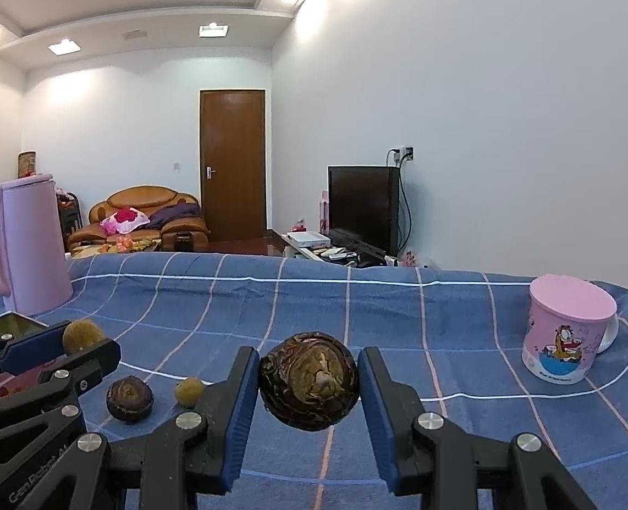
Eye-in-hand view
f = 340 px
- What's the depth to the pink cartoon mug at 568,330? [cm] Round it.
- Around 24 centimetres.
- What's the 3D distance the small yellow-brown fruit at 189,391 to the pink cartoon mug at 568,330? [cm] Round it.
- Around 34 centimetres.
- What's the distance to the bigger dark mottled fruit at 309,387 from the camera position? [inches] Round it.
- Around 4 inches.
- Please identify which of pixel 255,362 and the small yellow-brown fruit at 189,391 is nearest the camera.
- Pixel 255,362.
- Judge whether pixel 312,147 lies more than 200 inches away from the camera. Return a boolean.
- False
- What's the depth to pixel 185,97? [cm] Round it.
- Around 384 centimetres.
